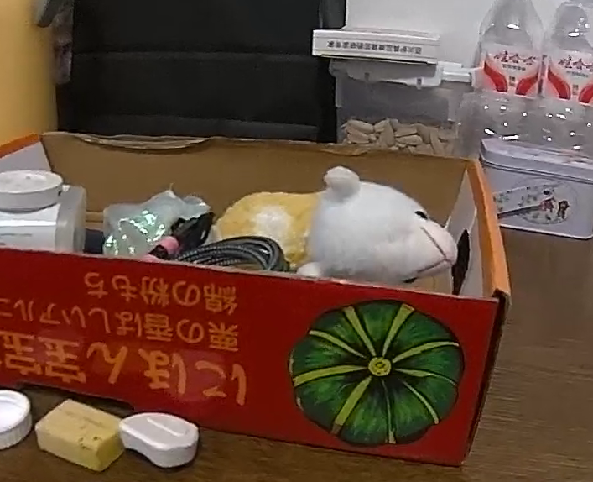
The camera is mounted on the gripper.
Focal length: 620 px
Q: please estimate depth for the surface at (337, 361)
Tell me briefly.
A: The depth at the surface at (337, 361) is 8.2 inches.
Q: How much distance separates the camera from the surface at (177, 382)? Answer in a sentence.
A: The camera's distance to the surface at (177, 382) comes out to 9.0 inches.
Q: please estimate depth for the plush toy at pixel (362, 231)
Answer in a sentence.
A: Relative to the camera, the plush toy at pixel (362, 231) sits at a depth of 9.9 inches.
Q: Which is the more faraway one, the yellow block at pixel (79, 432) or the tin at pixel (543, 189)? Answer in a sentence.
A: Of the yellow block at pixel (79, 432) and the tin at pixel (543, 189), the more remote from the camera is the tin.
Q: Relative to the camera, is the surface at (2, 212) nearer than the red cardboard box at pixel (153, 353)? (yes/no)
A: no
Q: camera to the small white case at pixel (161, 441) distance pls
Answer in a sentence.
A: The distance from the camera to the small white case at pixel (161, 441) is 8.2 inches.
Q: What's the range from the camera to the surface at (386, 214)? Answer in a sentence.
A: Measured from the camera, the surface at (386, 214) is 9.9 inches away.
